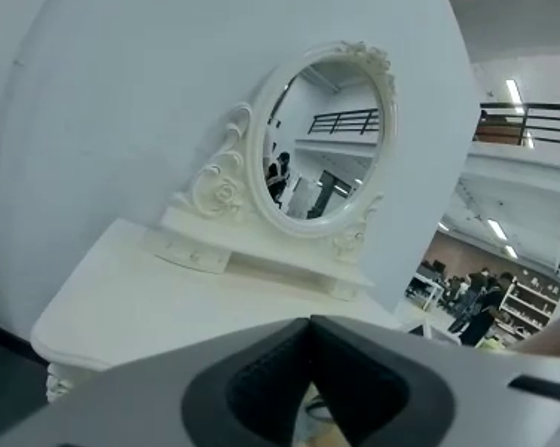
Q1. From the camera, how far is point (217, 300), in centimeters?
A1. About 46.7 centimeters.

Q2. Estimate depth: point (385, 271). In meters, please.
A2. About 1.016 meters.

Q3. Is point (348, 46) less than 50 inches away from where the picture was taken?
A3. Yes.

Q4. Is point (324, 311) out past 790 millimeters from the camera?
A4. No.

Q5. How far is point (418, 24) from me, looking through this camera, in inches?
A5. About 25.2 inches.

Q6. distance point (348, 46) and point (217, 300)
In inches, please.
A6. About 31.7 inches.

